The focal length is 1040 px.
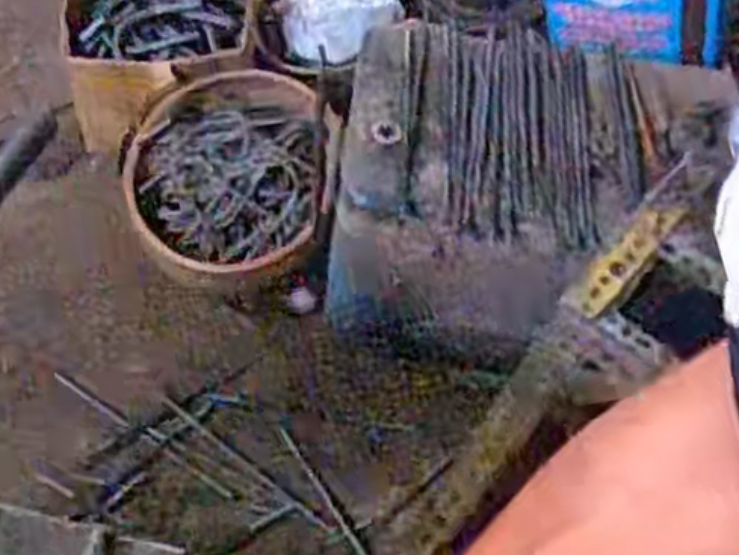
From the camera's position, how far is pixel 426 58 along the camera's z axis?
1.397m

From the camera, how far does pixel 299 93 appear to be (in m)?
1.535

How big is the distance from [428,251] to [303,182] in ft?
0.937

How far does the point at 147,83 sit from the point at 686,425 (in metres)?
1.247

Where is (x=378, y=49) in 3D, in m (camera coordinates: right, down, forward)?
(0.013, -0.309, 1.396)

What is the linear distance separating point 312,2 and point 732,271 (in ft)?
4.583

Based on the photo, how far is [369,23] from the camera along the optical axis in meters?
1.680

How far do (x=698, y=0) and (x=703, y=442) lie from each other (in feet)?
4.894

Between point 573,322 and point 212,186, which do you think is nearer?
point 573,322

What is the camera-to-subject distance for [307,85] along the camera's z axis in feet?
5.093

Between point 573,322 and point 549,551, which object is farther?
point 573,322

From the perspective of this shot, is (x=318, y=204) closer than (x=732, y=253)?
No

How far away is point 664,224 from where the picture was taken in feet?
3.409

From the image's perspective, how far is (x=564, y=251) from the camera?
1.279 meters

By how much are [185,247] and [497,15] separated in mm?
667

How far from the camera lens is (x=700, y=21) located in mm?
1745

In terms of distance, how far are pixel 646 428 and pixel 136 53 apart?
127.8 cm

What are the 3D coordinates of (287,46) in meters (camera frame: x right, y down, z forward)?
(-0.124, -0.356, 1.575)

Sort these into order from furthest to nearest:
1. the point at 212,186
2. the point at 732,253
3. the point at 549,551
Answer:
the point at 212,186 > the point at 549,551 > the point at 732,253

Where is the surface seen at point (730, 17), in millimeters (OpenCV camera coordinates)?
(596, -435, 1783)

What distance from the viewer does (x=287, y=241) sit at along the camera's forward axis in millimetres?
1482

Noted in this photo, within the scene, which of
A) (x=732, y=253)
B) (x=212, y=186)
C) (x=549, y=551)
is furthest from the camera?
(x=212, y=186)

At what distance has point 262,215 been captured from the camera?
147.3 centimetres
